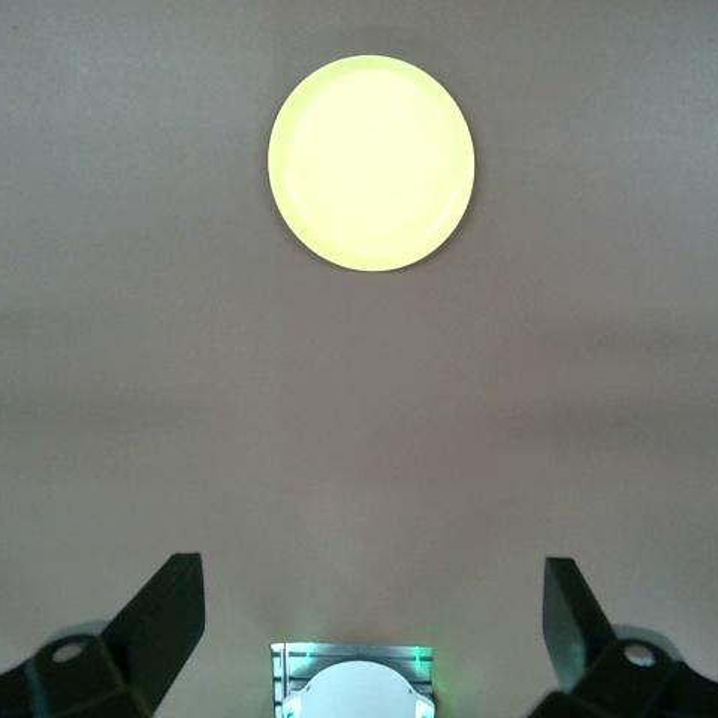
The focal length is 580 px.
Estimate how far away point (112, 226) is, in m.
0.545
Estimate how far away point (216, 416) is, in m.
0.600
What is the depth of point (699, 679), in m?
0.105
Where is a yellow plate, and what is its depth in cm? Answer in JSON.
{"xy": [370, 148], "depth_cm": 53.0}
